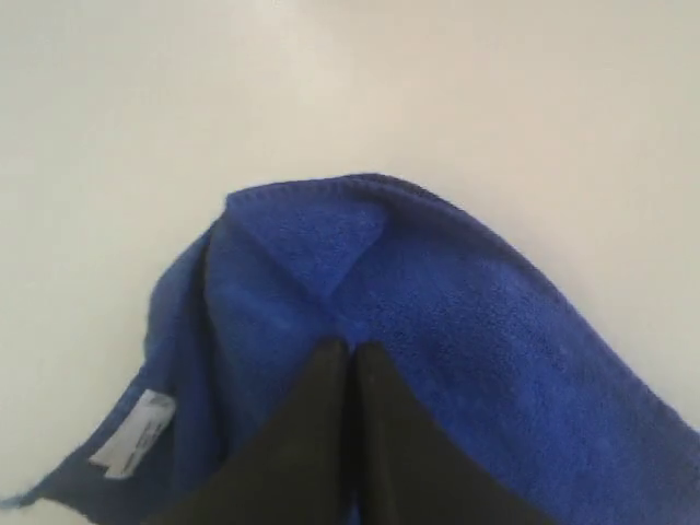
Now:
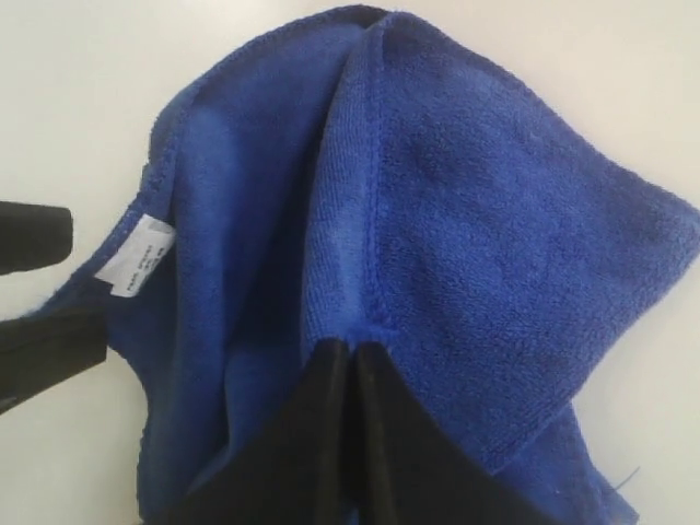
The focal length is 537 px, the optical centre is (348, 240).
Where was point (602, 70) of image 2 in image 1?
[645, 274]
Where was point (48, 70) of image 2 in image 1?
[69, 177]
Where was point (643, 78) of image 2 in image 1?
[692, 292]
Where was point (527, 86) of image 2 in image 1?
[558, 290]
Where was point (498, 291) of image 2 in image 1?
out of view
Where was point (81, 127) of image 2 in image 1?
[94, 244]
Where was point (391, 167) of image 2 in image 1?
[402, 363]
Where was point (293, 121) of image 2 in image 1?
[301, 305]
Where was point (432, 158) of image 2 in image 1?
[448, 358]
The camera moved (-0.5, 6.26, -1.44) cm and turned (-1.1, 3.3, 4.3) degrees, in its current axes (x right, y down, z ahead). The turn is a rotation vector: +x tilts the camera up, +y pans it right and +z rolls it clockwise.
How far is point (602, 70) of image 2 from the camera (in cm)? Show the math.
In image 1: (645, 274)
Lens distortion: small
Without the rotation = (645, 274) rotated by (1.1, -3.3, -4.3) degrees = (607, 242)
Disparity in y = 242 - 70 = 172 px
Pixels from centre = 242 - 240 = 2 px
Depth = (focal length · move down - pixels from centre · move ahead) / disparity = (537 · 6.26 - 2 · (-1.44)) / 172 = (3361.62 - (-2.88)) / 172 = 3364.5 / 172 = 19.6 cm
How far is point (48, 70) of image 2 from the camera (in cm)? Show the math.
In image 1: (69, 177)
Lens distortion: small
Without the rotation = (69, 177) rotated by (1.1, -3.3, -4.3) degrees = (23, 187)
Disparity in y = 187 - 70 = 117 px
Pixels from centre = 187 - 240 = -53 px
Depth = (focal length · move down - pixels from centre · move ahead) / disparity = (537 · 6.26 - (-53) · (-1.44)) / 117 = (3361.62 - 76.32) / 117 = 3285.3 / 117 = 28.1 cm
